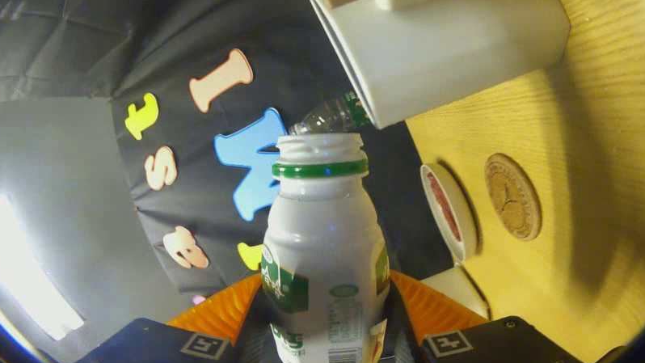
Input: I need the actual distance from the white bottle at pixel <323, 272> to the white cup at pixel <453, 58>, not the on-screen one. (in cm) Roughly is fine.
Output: 9
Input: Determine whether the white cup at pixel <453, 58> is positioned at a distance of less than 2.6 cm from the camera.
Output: Nope.
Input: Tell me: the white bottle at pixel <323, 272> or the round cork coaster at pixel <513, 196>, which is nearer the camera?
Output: white bottle
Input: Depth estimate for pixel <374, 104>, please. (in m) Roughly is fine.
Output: 0.08
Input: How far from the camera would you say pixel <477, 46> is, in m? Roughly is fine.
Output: 0.06
